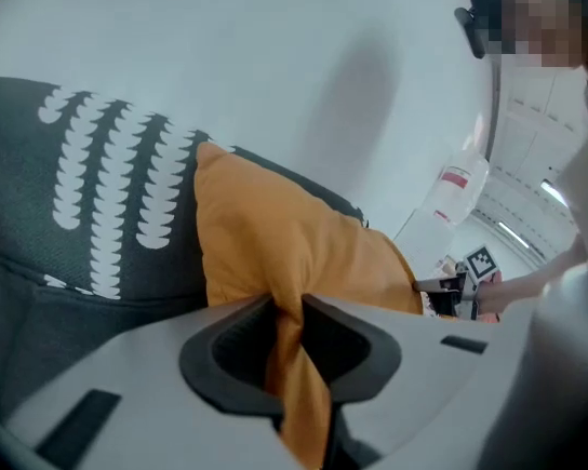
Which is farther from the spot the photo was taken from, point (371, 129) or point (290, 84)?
point (371, 129)
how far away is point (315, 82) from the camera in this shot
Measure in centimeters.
20.3 centimeters
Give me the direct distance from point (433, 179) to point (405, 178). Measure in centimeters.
43.5 centimeters
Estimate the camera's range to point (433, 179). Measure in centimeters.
75.6 centimeters
